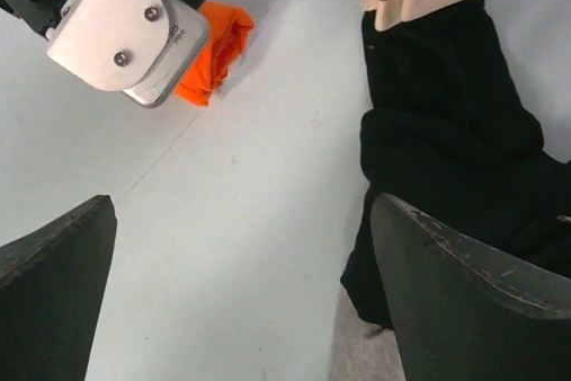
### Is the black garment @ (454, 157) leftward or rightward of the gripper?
right

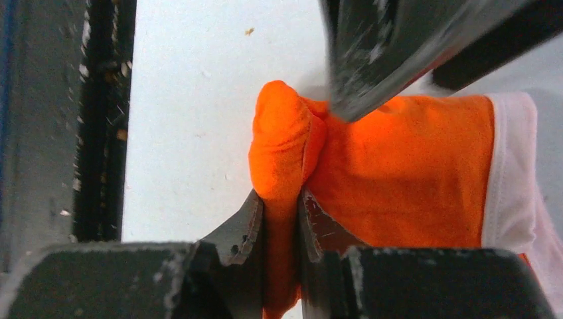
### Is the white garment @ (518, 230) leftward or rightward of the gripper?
right

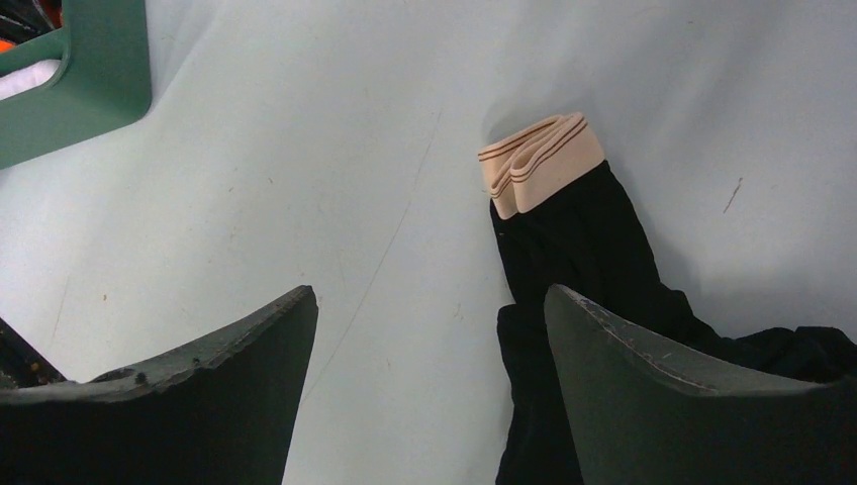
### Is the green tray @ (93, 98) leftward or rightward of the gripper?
left

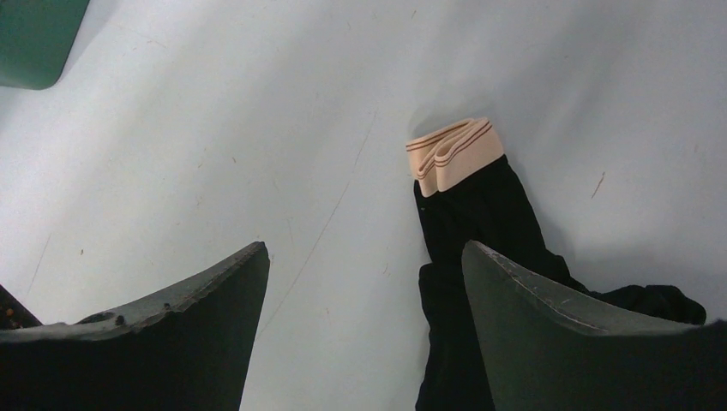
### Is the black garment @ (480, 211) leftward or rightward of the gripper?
right

